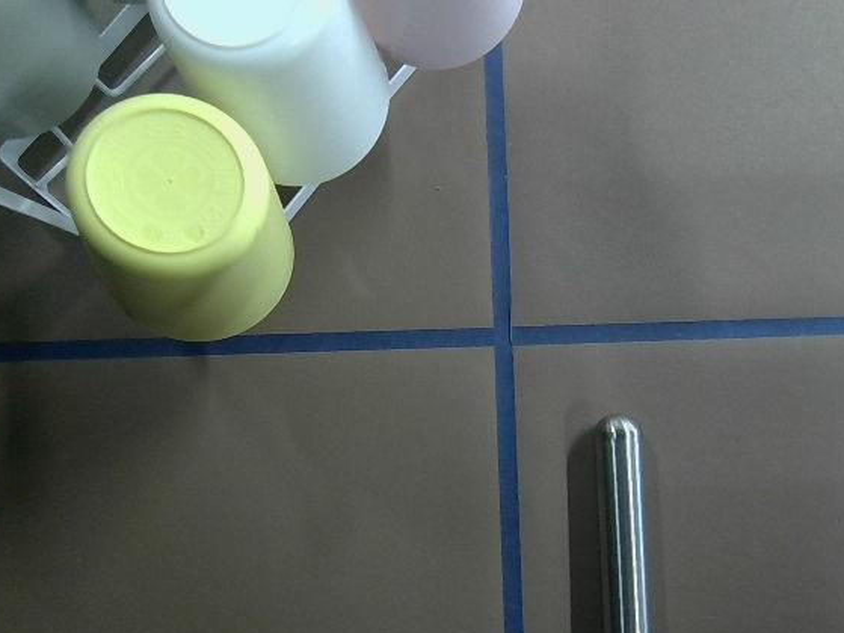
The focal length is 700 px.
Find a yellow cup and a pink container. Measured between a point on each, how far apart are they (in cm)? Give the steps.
Yellow cup: pixel (177, 210), depth ≈ 20.8 cm
Pink container: pixel (428, 33), depth ≈ 26.9 cm
Difference across the image ≈ 10.8 cm
Depth difference = 26.9 - 20.8 = 6.1 cm
Distance = √(difference across the image² + depth difference²) = √(10.8² + 6.1²) = 12.4 cm
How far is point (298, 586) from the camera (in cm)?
35.8
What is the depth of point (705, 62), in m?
0.375
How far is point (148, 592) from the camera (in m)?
0.355
